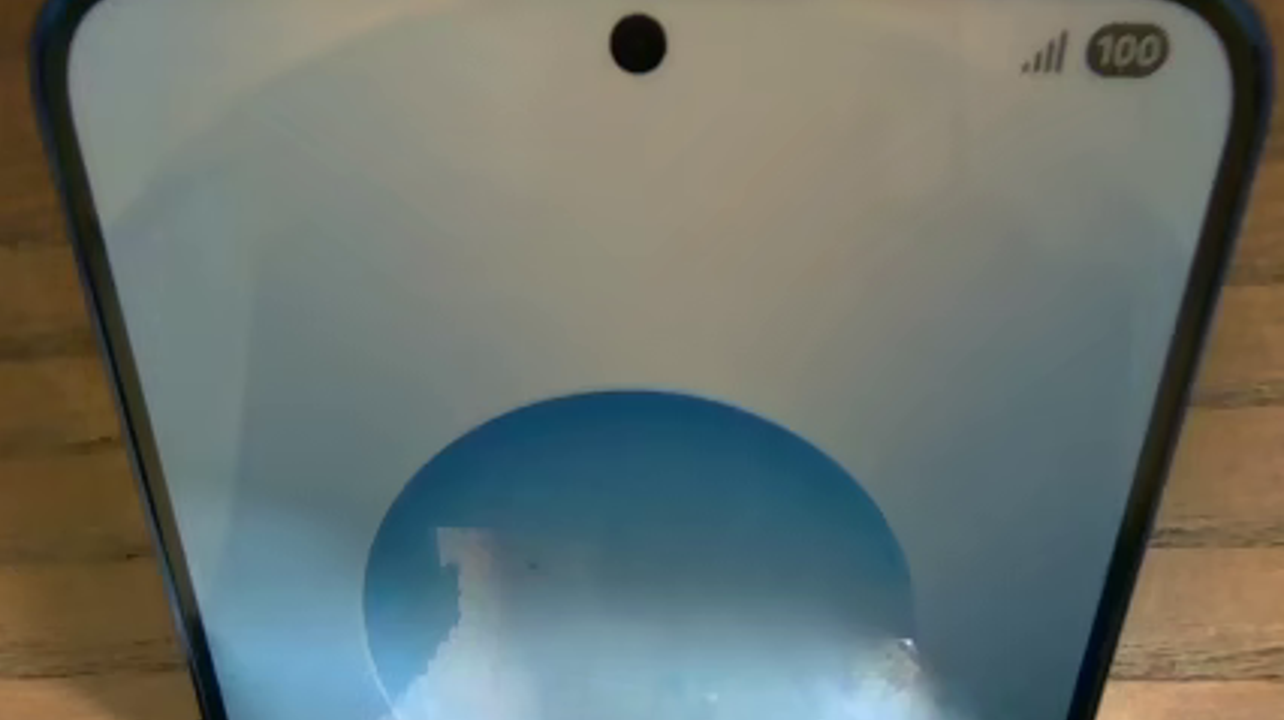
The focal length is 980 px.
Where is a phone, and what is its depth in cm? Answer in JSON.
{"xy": [655, 263], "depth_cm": 6.5}
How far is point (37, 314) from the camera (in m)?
0.075
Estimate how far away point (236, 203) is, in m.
0.064
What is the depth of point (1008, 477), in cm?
7.2
